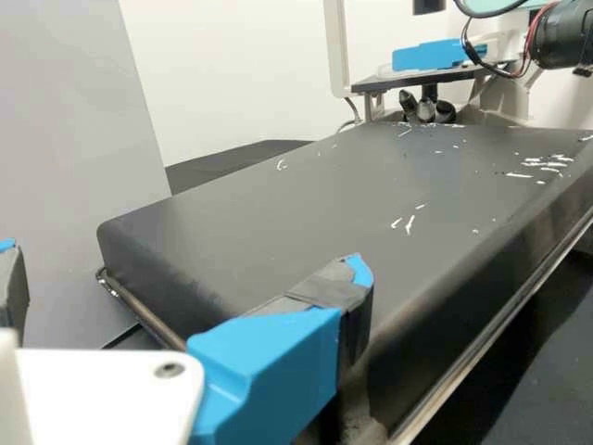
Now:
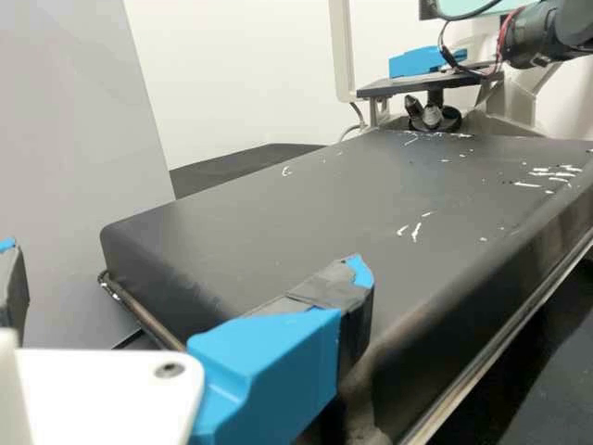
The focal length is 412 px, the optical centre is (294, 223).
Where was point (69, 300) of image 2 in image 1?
[68, 297]
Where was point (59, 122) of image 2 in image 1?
[55, 120]
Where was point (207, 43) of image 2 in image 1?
[200, 39]
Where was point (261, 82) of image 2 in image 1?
[256, 78]
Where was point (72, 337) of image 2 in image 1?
[71, 334]
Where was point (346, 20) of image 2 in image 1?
[340, 16]
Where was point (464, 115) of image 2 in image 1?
[458, 109]
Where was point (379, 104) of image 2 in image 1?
[374, 99]
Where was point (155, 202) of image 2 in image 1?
[151, 199]
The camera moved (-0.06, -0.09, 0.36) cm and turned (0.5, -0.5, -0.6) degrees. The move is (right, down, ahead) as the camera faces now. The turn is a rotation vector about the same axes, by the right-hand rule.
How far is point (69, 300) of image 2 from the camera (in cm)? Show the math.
Same point in image 1: (68, 297)
Lens distortion: small
Corrected for the turn = (68, 297) rotated by (-0.5, 0.5, 0.6) degrees = (72, 298)
Parallax in x = 72 − 69 = 3 px, too small to triangulate
Depth ≈ 33.9 cm
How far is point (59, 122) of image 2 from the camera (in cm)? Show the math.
Same point in image 1: (55, 120)
Lens distortion: small
Corrected for the turn = (55, 120) rotated by (-0.5, 0.5, 0.6) degrees = (61, 122)
Parallax in x = 61 − 59 = 2 px, too small to triangulate
Depth ≈ 32.2 cm
